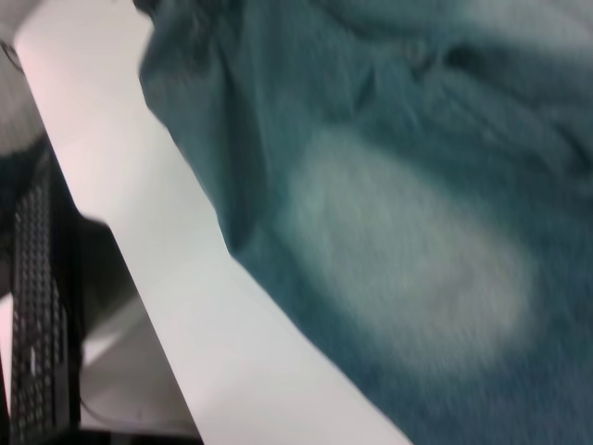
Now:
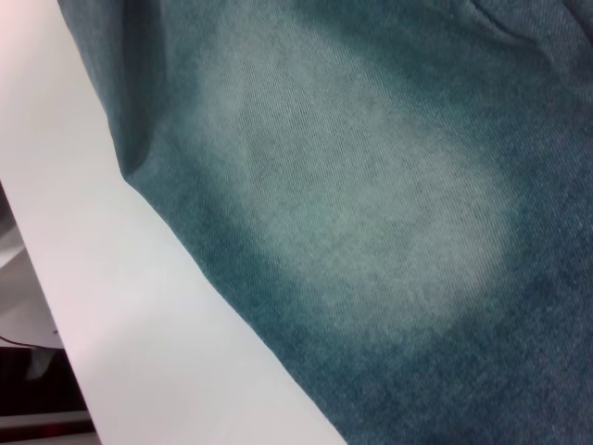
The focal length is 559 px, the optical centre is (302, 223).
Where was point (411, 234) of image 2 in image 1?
[459, 291]
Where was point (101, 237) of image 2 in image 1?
[211, 309]
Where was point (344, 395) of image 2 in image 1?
[413, 416]
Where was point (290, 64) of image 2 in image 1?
[359, 175]
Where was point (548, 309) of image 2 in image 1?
[566, 340]
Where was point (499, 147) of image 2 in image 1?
[520, 226]
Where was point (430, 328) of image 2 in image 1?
[478, 360]
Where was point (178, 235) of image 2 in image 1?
[275, 302]
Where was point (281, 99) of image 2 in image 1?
[353, 199]
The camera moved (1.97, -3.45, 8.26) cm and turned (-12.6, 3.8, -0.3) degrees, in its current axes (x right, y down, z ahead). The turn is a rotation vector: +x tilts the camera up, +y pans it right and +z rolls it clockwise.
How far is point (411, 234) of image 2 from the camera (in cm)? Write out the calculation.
Same point in image 1: (459, 291)
Lens distortion: small
Without the rotation = (459, 291) rotated by (12.6, -3.8, 0.3) degrees = (419, 168)
Shift in y = 168 - 234 = -66 px
Pixels from centre = 168 - 223 = -55 px
Depth = (focal length × move down - pixels from centre × move ahead) / shift = (559 × (-3.45) - (-55) × 8.26) / (-66) = (-1928.55 - (-454.3)) / (-66) = -1474.25 / (-66) = 22.3 cm
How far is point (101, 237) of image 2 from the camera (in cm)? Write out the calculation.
Same point in image 1: (211, 309)
Lens distortion: small
Without the rotation = (211, 309) rotated by (12.6, -3.8, 0.3) degrees = (173, 185)
Shift in x = 173 - 101 = 72 px
Pixels from centre = 173 - 302 = -129 px
Depth = (focal length × move right - pixels from centre × move ahead) / shift = (559 × 1.97 - (-129) × 8.26) / 72 = (1101.23 - (-1065.54)) / 72 = 2166.77 / 72 = 30.1 cm
